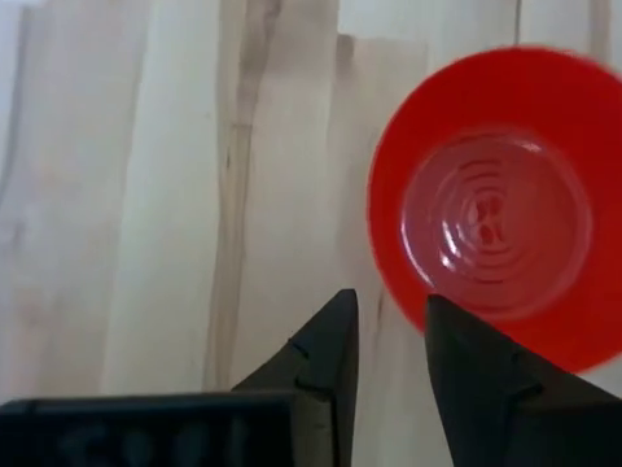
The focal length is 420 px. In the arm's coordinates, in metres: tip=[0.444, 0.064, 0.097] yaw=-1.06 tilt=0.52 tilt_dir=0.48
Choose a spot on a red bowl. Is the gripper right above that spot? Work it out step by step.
Red bowl: at (529, 205)
Going straight down, the gripper lands at: (379, 310)
Error right in the image ≈ 0.068 m
Error up in the image ≈ 0.046 m
Image right, in the arm's axes = (cos(yaw), sin(yaw)) = (cos(-1.06), sin(-1.06)) = (0.489, -0.872)
Image up, in the arm's axes = (-sin(yaw), cos(yaw)) = (0.872, 0.489)
Move = error right × image right + error up × image up = 0.068 × (0.489, -0.872) + 0.046 × (0.872, 0.489) = (0.073, -0.037) m
Goal = tip + move = (0.444, 0.064) + (0.073, -0.037) = (0.517, 0.027) m
Length of the move = √(0.073² + (-0.037)²) = 0.082 m
Lined up (within 0.02 m)? 0.082 ≥ 0.02, so no
